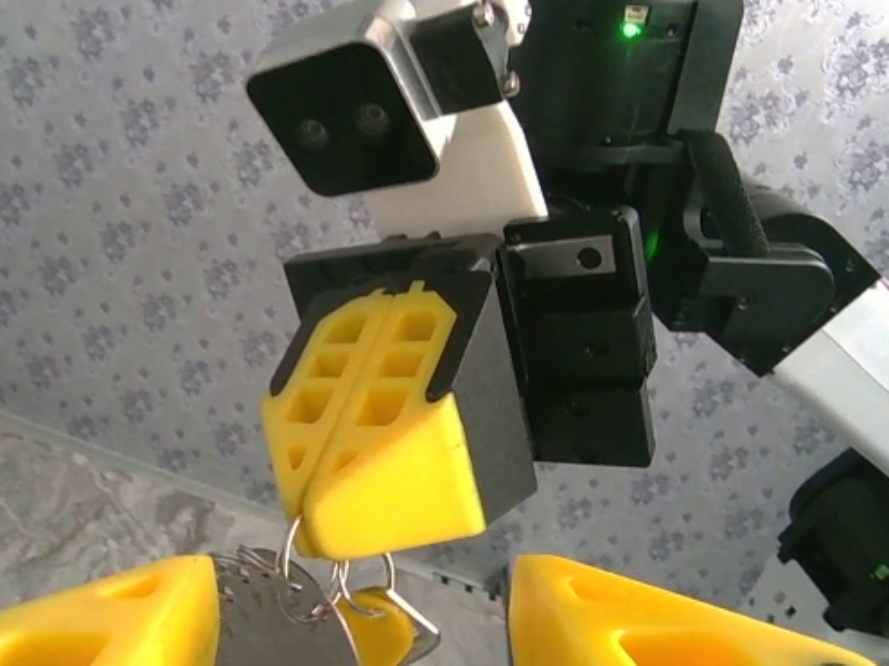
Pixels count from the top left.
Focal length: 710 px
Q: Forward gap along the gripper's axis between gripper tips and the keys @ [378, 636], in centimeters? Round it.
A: About 4 cm.
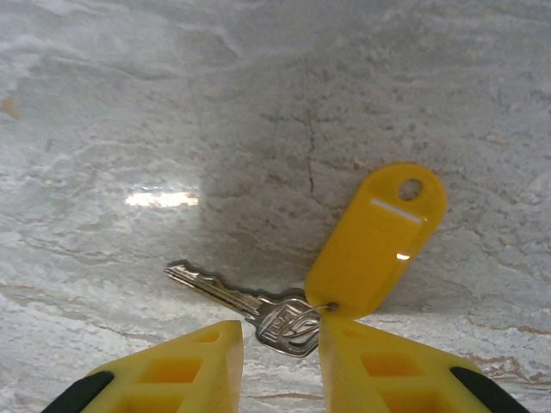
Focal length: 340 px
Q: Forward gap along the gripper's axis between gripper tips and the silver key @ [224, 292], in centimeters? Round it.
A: About 1 cm.
